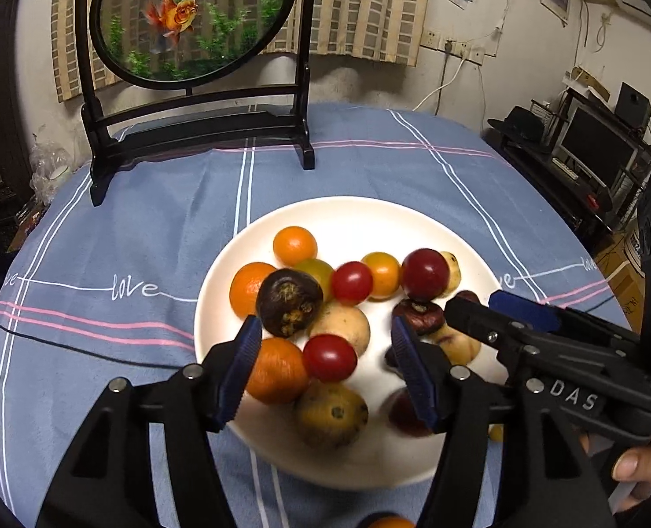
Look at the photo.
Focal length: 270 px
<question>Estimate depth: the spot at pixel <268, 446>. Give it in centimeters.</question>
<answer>approx. 12.8 cm</answer>
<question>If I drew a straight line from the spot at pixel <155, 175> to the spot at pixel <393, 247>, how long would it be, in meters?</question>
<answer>approx. 0.344 m</answer>
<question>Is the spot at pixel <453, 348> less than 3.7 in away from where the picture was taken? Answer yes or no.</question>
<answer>no</answer>
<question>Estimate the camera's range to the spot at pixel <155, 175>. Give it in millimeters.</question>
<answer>approx. 327 mm</answer>
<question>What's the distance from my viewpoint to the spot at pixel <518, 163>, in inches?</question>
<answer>approx. 34.8 in</answer>
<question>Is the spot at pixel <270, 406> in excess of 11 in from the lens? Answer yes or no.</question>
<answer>no</answer>
